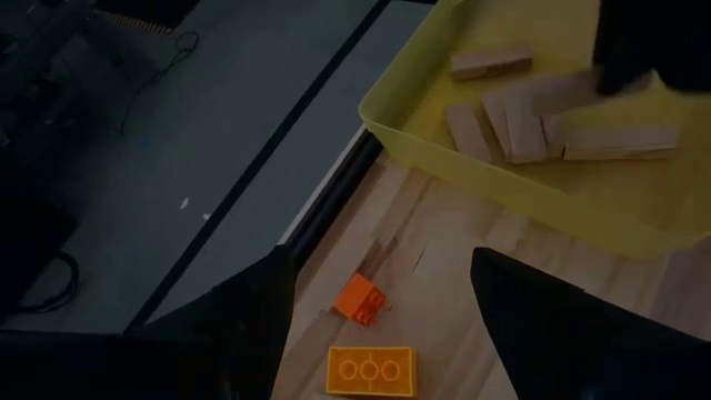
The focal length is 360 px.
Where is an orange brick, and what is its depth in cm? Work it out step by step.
Location: (361, 298)
Edge pixels: (349, 317), (372, 284)
Size in pixels = sqrt((372 - 349)^2 + (317 - 284)^2) = 40 px
Real size ≈ 3.0 cm
Depth = focal length * real size / size in pixels = 360 * 3.0 / 40 = 27.0 cm
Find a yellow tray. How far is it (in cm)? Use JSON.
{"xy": [630, 205], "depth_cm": 26.9}
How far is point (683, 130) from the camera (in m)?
0.280
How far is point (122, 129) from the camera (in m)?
2.193
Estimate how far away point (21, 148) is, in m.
2.175
